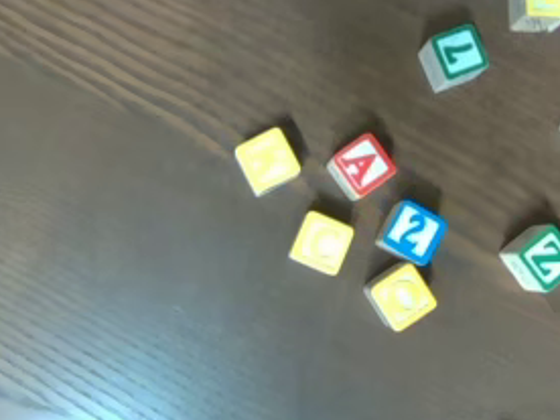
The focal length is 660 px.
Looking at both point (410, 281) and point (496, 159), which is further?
point (496, 159)

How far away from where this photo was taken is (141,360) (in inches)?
16.16

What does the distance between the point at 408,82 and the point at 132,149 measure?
184 mm

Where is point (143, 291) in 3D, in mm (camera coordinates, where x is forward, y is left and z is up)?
(413, 84, -49)

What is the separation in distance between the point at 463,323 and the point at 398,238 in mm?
77

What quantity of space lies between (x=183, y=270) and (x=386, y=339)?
133 millimetres

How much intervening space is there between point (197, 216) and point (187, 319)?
0.209ft

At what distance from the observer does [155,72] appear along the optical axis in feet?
1.388

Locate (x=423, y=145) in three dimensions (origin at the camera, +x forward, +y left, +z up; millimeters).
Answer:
(427, -93, 43)

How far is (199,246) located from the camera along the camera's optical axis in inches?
16.39

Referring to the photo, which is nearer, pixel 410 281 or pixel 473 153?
pixel 410 281

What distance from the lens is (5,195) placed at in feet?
1.358

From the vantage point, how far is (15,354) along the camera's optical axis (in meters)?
0.408

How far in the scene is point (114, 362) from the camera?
0.410 metres

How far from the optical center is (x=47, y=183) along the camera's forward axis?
415 mm

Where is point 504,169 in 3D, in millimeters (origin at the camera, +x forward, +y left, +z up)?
(428, -147, 27)

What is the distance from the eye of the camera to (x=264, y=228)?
0.419 m

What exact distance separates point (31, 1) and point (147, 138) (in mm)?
120

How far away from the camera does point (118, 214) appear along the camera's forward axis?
416 mm

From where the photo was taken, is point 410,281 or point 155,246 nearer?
point 410,281

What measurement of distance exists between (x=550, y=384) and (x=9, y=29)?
413 mm
